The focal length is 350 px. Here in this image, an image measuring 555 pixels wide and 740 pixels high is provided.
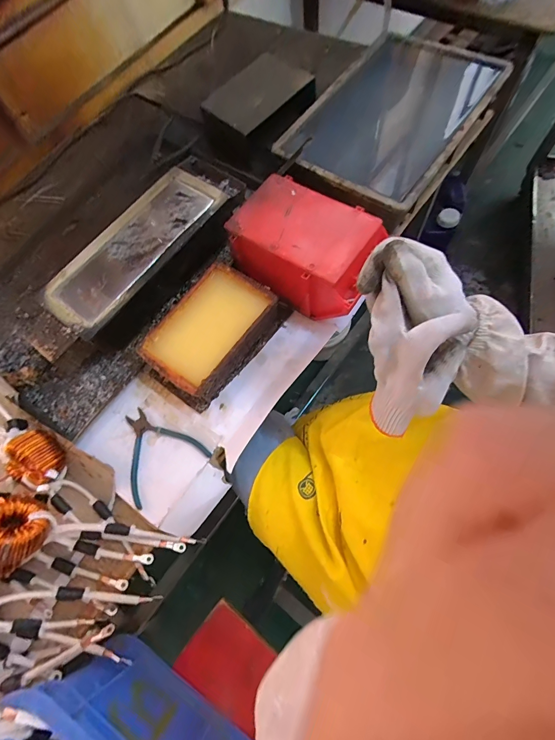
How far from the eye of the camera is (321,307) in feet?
1.834

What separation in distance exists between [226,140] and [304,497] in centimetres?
74.8

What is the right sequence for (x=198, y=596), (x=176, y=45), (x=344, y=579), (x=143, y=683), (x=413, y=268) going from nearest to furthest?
(x=413, y=268), (x=344, y=579), (x=143, y=683), (x=176, y=45), (x=198, y=596)

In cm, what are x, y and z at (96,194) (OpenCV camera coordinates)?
(-39.7, -38.5, 75.9)

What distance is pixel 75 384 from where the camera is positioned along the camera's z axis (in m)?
0.585

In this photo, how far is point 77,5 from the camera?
772 millimetres

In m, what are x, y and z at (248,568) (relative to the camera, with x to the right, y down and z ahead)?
(-0.094, 0.640, 1.118)

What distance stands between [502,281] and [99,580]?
1637 mm

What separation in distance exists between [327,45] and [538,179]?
1.020 meters

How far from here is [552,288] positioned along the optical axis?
3.969 ft

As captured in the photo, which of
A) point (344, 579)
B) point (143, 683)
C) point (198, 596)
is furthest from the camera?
point (198, 596)

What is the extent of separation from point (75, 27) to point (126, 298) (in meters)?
0.748

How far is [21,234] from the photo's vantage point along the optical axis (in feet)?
2.439

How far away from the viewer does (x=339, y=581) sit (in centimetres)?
40.6

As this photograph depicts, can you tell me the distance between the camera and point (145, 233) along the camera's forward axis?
0.586m

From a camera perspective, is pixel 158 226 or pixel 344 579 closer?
pixel 344 579

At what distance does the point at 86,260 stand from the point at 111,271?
50 mm

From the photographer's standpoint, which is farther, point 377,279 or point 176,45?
point 176,45

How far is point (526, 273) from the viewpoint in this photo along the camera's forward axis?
1.403m

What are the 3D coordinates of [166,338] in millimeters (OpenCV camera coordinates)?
(-174, -48, 540)

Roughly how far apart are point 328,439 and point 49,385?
47.6cm

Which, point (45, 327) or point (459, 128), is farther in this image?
point (459, 128)

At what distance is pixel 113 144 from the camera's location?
32.85 inches
